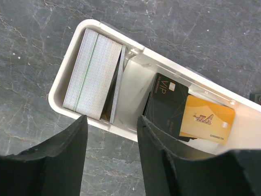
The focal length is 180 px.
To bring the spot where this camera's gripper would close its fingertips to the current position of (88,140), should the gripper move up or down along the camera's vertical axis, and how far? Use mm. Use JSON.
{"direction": "down", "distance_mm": 43}

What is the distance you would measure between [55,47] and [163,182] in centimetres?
20.7

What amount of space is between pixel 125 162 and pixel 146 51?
16.4 cm

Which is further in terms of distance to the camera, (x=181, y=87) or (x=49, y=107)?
(x=181, y=87)

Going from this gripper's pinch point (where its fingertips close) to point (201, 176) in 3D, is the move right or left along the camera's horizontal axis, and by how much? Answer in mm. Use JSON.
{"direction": "right", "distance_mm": 35}

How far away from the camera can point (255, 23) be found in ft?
0.95

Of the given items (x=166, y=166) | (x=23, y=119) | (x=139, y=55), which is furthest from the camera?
(x=23, y=119)

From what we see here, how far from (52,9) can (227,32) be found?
25.2cm

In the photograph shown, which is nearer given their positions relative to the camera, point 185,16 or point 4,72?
point 4,72

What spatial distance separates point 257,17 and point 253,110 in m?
0.15

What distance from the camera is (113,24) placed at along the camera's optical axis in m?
0.23

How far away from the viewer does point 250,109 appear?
0.805 ft

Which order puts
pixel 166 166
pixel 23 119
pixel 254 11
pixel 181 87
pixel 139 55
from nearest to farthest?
pixel 166 166, pixel 139 55, pixel 23 119, pixel 181 87, pixel 254 11

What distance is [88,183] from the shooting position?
9.89 inches

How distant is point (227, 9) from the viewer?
0.28 meters

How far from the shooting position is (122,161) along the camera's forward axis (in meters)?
0.26

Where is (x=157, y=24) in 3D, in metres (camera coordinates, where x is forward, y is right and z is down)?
(0.250, 0.037, -0.101)

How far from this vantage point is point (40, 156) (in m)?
0.06

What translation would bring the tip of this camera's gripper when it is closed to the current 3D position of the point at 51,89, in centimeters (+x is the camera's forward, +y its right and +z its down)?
(1.8, -6.2, -2.5)

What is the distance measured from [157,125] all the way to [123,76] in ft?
0.26

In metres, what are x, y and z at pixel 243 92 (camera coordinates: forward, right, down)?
(0.302, 0.183, -0.009)

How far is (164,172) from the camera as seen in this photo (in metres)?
0.07

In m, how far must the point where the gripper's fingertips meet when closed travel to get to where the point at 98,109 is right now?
0.04

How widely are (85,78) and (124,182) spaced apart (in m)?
0.17

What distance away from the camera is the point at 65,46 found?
0.724ft

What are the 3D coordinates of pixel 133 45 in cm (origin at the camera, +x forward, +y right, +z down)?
(18.4, 0.3, -5.4)

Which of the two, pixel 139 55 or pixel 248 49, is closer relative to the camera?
pixel 139 55
